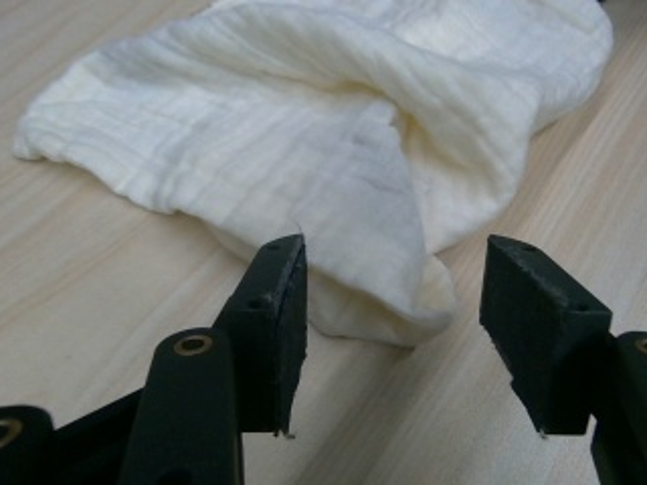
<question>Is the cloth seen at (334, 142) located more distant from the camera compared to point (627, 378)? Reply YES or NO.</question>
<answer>YES</answer>
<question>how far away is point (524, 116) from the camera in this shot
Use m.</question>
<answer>Around 0.122 m</answer>
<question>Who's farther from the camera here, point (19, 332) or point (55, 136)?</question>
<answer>Point (55, 136)</answer>
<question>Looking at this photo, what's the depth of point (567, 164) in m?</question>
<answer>Around 0.162 m</answer>
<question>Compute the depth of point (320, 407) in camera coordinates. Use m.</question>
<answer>Around 0.129 m</answer>
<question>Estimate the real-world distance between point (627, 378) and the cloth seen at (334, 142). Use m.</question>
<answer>Around 0.100 m</answer>
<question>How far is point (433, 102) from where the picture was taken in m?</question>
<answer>Around 0.123 m</answer>
